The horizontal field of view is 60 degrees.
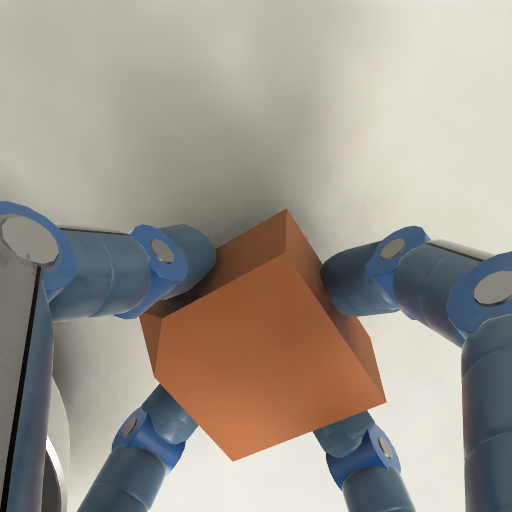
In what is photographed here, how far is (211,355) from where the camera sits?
0.115 meters

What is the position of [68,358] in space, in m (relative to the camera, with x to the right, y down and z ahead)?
(-0.085, 0.047, 0.200)

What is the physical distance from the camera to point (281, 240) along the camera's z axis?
0.107m

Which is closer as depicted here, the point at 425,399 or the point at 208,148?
the point at 208,148

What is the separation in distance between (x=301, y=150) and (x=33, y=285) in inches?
4.22

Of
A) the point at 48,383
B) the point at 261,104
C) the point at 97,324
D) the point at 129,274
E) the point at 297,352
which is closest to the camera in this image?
the point at 48,383

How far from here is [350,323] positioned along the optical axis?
4.93 inches

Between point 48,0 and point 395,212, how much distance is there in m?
0.132

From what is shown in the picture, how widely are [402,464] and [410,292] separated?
0.545 feet

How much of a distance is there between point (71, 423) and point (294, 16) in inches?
8.12

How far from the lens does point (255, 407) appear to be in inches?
4.79

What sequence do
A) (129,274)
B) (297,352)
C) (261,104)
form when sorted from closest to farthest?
(129,274) < (297,352) < (261,104)

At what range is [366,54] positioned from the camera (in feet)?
0.447

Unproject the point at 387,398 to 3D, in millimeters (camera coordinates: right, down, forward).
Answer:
(60, 65, 199)

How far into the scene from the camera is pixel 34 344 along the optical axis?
0.191 ft

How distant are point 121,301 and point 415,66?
11.3 cm

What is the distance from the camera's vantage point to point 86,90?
5.76 inches

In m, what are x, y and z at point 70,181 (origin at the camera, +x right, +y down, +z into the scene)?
(-0.068, -0.027, 0.161)

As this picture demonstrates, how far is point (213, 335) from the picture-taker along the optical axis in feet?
0.366

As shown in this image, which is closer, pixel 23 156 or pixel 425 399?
pixel 23 156

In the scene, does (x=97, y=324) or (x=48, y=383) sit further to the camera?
(x=97, y=324)

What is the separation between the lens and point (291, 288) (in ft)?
0.340

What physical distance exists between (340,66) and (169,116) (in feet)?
0.190
